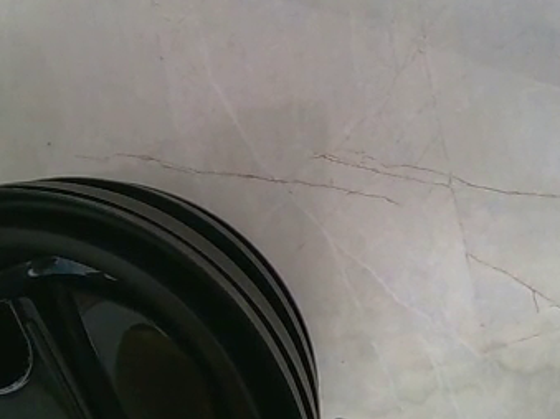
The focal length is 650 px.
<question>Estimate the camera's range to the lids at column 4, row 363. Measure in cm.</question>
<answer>10.8 cm</answer>
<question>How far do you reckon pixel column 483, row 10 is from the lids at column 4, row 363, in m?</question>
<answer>0.121 m</answer>
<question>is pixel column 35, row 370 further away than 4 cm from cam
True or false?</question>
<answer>true</answer>
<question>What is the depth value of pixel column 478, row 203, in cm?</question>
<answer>15.0 cm</answer>
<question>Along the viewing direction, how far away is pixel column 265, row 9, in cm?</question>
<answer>14.4 cm</answer>
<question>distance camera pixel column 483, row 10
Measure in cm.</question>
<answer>14.5 cm</answer>
